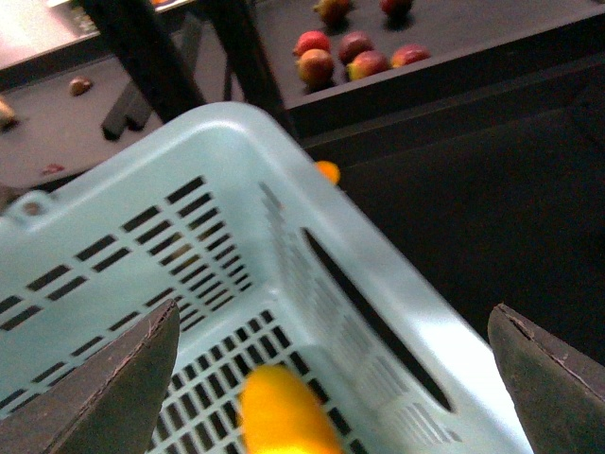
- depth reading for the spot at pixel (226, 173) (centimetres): 24
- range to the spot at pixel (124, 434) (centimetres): 7
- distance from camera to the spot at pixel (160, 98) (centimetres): 61
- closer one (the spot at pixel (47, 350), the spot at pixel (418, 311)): spot at pixel (418, 311)
